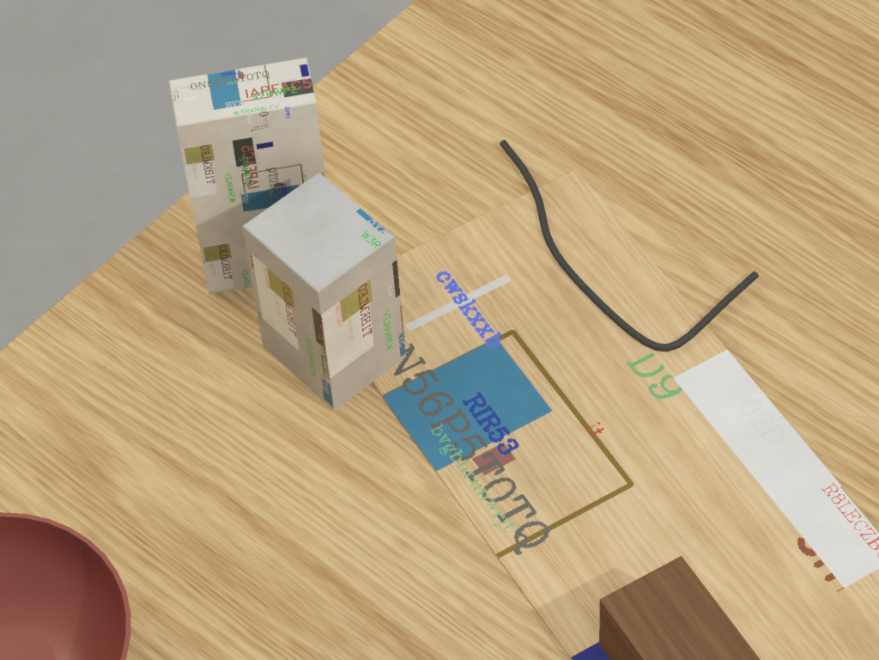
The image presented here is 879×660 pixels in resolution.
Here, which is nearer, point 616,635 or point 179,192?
point 616,635

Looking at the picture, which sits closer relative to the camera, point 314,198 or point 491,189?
point 314,198

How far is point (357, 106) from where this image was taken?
1790 millimetres

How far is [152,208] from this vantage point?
296.9cm

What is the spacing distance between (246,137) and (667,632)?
408 millimetres

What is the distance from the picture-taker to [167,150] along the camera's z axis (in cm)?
302.2

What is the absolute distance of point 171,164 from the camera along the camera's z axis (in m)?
3.01

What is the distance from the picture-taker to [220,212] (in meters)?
1.63

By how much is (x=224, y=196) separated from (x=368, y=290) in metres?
0.12

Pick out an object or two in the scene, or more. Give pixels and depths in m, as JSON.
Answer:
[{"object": "box", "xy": [244, 154], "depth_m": 1.589}]

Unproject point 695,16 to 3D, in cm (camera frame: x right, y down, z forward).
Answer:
(18.7, -22.8, 182.8)

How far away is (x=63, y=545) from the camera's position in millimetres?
1535

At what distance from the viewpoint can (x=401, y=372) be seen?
164.6 centimetres

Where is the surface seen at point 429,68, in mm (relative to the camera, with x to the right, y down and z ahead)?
(-7, -188, 1809)

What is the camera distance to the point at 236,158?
1.59 meters

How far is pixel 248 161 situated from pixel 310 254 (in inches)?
3.51

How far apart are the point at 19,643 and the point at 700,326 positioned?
48.5 centimetres

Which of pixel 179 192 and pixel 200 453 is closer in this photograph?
pixel 200 453
